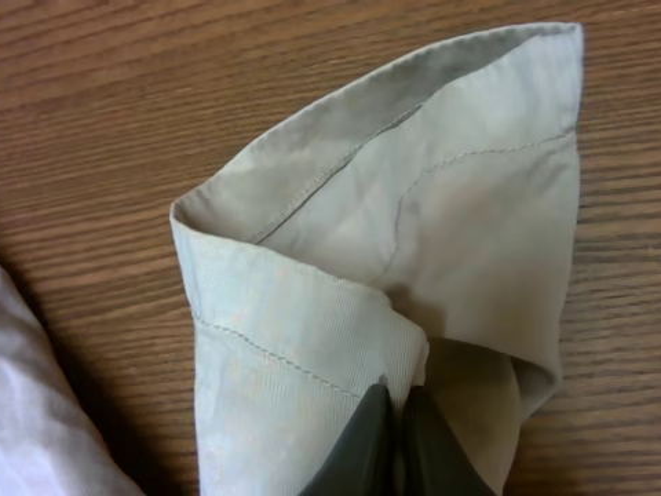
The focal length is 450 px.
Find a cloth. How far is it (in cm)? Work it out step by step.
Pixel: (375, 233)
Edge pixels: (179, 260), (571, 257)
Span in pixels = √((571 − 179)² + (260 − 257)²) = 392 px
Physical span ≈ 13.7 cm
Depth = focal length × physical span ÷ span in pixels = 450 × 13.7 ÷ 392 = 15.7 cm
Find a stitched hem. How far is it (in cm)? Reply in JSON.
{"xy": [230, 331], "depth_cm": 15.0}
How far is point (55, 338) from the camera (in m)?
0.17
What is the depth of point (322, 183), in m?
0.16
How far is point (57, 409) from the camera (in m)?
0.14
